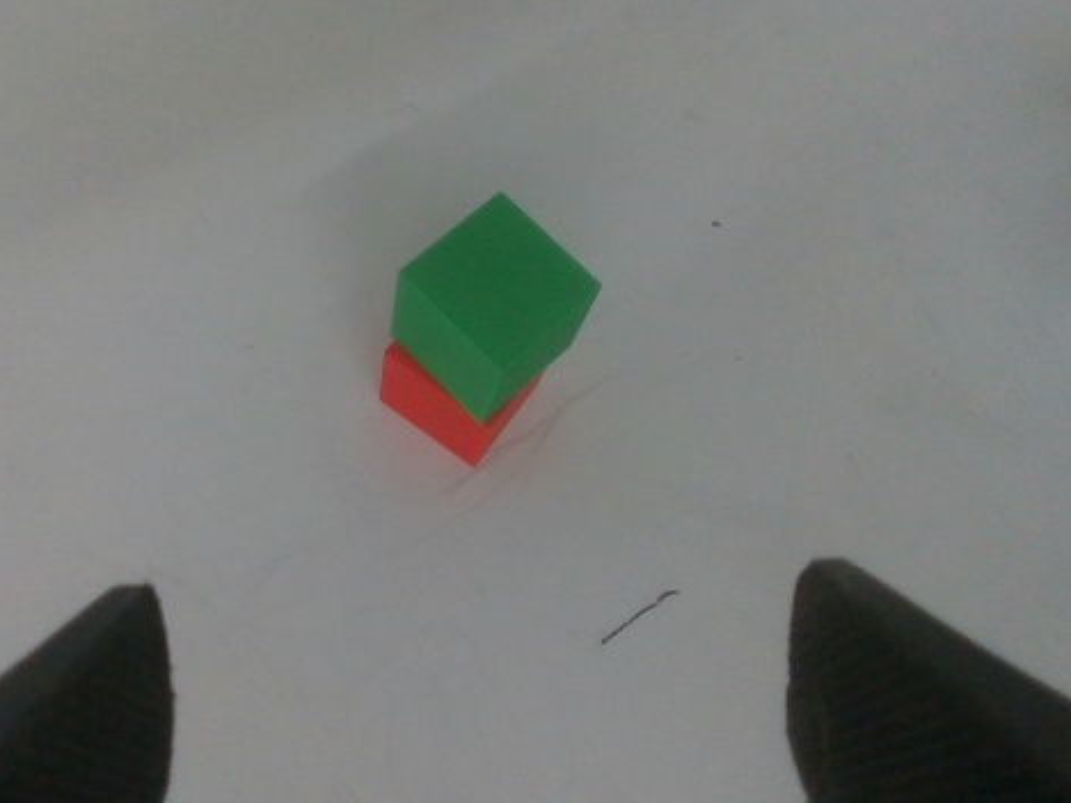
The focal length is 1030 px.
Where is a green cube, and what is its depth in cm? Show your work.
Position in the image: (493, 291)
Edges: (425, 368), (553, 240)
Size in the image = √((553 − 425)² + (368 − 240)²) = 181 px
Actual size ≈ 6.5 cm
Depth = focal length × actual size ÷ size in the image = 1030 × 6.5 ÷ 181 = 37.0 cm
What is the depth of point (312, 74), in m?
0.53
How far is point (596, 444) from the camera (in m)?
0.44
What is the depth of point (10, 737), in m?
0.09
